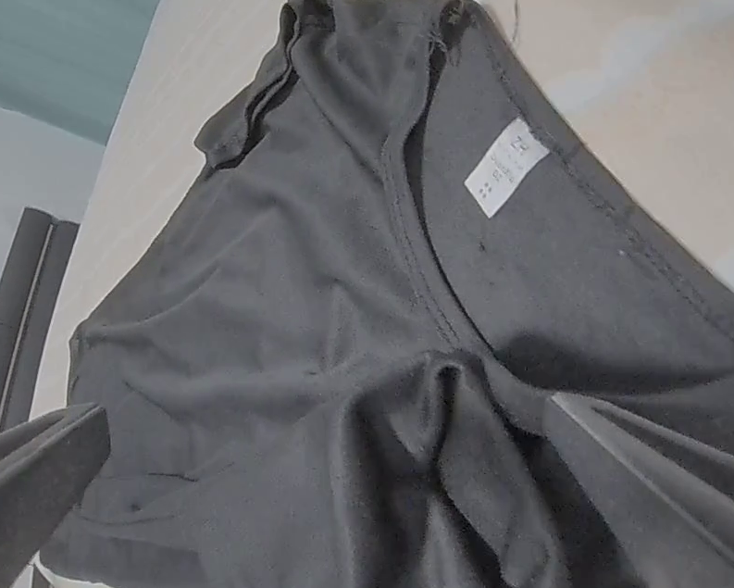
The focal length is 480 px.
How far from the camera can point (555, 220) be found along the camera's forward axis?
0.473ft

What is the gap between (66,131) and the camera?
215.1cm

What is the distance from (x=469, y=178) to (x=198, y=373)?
0.208 metres

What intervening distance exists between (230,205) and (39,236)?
7.307 feet

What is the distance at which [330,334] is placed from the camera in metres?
0.207

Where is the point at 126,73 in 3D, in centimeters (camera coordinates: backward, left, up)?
(-189.0, 112.4, 98.7)

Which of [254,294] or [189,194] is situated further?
[189,194]

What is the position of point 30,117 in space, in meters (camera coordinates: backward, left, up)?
(-1.992, 1.746, 0.836)

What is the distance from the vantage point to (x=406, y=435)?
0.138m

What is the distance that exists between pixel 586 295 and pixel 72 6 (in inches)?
85.37

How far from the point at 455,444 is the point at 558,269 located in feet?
0.191

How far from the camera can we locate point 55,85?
1864 mm

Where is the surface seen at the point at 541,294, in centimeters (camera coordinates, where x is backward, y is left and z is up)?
(-14.4, -5.3, -0.2)

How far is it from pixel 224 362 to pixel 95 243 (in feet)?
1.840

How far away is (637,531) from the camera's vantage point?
0.071m

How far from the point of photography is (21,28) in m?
1.519

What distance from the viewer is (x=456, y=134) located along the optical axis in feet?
0.589

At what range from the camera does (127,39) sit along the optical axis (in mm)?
1703

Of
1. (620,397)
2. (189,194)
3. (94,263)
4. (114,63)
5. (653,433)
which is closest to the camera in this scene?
(653,433)

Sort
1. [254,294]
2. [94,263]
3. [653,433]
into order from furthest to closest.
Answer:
[94,263], [254,294], [653,433]

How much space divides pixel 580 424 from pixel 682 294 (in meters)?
0.053

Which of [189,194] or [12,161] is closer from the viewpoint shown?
[189,194]

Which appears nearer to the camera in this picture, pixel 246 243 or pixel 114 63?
pixel 246 243
